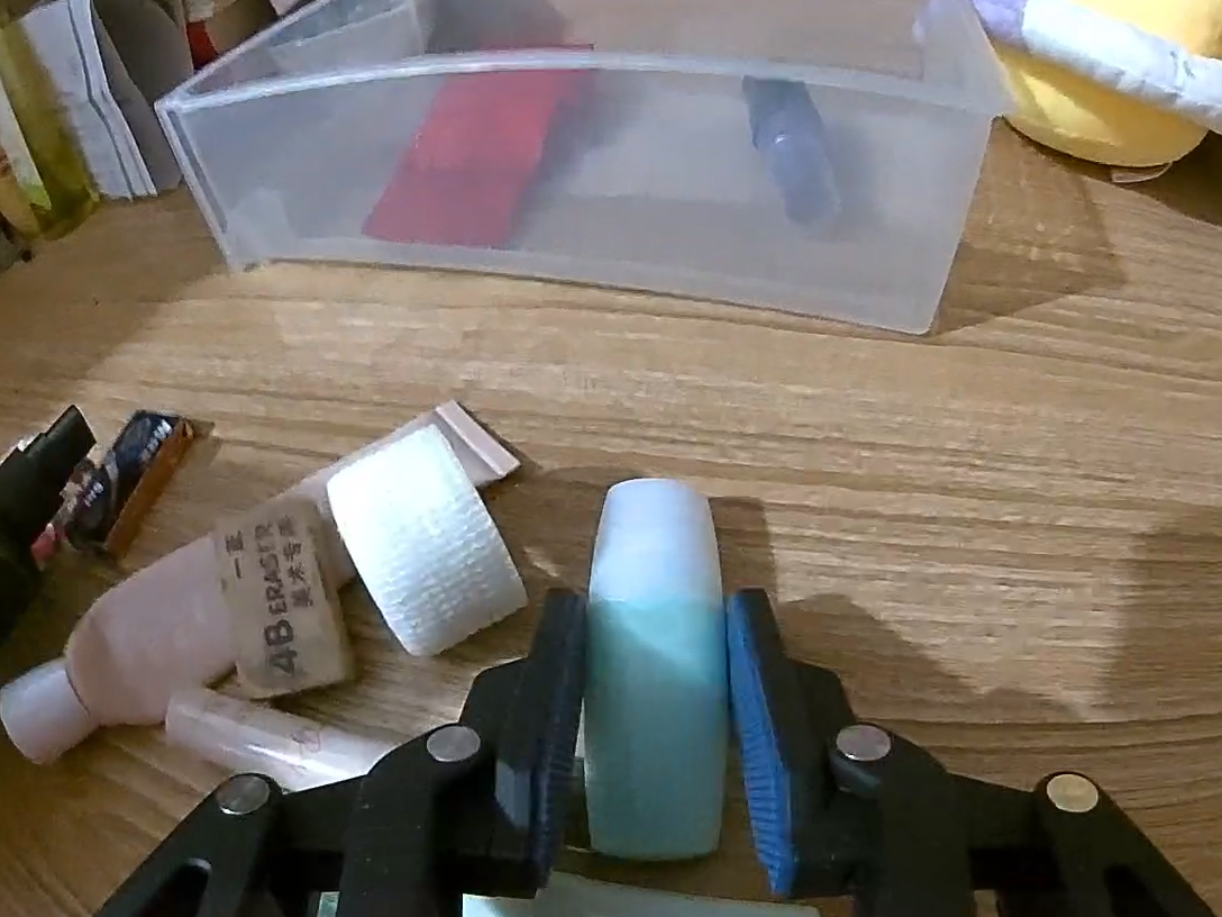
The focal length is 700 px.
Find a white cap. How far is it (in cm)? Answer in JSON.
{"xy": [657, 535], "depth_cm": 12.6}
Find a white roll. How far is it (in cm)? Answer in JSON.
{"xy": [413, 525], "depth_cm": 11.1}
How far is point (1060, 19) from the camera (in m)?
0.169
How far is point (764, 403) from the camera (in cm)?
17.1
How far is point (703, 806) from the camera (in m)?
0.102
